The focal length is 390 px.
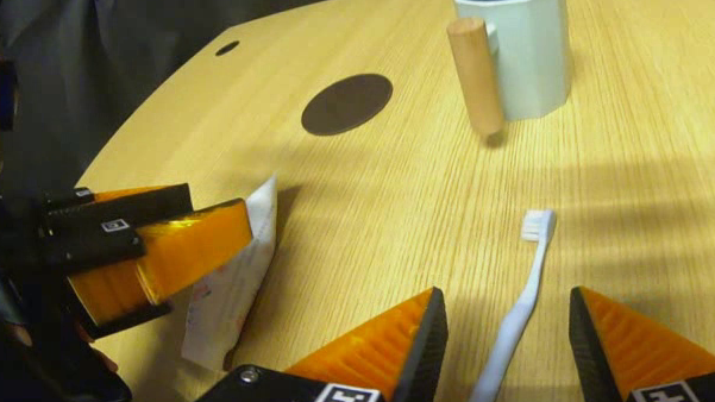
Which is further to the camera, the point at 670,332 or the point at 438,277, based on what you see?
the point at 438,277

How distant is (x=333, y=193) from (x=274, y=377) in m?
0.20

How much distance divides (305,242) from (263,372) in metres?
0.18

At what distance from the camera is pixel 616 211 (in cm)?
18.0

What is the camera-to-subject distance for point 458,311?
193mm

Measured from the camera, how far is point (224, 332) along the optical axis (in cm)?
22.4

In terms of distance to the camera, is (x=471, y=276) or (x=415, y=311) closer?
(x=415, y=311)

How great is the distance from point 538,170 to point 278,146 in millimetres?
241

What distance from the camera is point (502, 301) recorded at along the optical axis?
184 millimetres

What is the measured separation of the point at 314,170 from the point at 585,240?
0.21m

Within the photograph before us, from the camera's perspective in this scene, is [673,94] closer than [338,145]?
Yes

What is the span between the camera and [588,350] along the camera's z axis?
94mm

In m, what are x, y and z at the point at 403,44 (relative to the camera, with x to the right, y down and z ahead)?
(0.045, -0.201, 0.403)

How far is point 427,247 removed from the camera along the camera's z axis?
225 millimetres

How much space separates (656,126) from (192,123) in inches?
21.51

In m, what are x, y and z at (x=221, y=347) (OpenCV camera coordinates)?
(-0.097, 0.108, 0.221)

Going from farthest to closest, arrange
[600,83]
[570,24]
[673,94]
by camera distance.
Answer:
1. [570,24]
2. [600,83]
3. [673,94]

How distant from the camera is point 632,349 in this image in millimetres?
84

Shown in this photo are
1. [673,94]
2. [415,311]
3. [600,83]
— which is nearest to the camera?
[415,311]

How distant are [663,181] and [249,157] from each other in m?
0.35

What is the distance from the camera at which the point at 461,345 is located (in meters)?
0.18

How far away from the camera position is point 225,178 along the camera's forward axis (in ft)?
1.21

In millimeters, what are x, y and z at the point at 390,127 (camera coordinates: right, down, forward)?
(27, -68, 310)
